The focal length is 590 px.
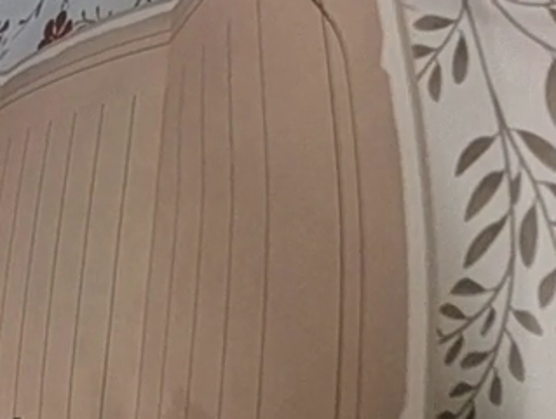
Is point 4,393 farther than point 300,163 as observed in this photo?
Yes

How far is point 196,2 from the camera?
159mm

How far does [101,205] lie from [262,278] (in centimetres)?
5.9

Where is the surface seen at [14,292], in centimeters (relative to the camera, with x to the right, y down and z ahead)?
(-7.9, 2.6, 16.6)

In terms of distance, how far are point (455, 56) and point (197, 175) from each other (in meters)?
0.07

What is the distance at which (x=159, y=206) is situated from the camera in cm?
14.6

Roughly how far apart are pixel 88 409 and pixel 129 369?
1.7cm

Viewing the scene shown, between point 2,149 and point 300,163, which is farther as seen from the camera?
point 2,149

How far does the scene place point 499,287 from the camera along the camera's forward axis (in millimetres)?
99

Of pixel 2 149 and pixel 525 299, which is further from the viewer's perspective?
pixel 2 149

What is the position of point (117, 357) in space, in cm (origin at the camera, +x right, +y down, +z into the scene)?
(-3.8, 3.6, 13.9)

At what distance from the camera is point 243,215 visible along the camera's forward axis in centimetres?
12.8

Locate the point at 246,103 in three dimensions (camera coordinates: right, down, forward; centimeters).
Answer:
(-0.7, -2.4, 13.4)

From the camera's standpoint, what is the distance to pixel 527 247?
99 mm

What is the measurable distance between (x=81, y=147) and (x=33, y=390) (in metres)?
0.07

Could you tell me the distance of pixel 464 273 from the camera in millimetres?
103

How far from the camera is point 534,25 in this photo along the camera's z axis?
0.11 m

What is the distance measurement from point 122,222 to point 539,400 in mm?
107

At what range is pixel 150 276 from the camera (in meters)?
0.14

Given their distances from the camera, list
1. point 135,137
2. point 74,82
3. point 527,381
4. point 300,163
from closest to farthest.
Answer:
point 527,381 → point 300,163 → point 135,137 → point 74,82

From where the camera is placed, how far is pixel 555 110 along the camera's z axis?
102 mm

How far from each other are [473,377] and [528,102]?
50 mm

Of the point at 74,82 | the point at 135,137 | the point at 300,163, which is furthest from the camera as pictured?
the point at 74,82
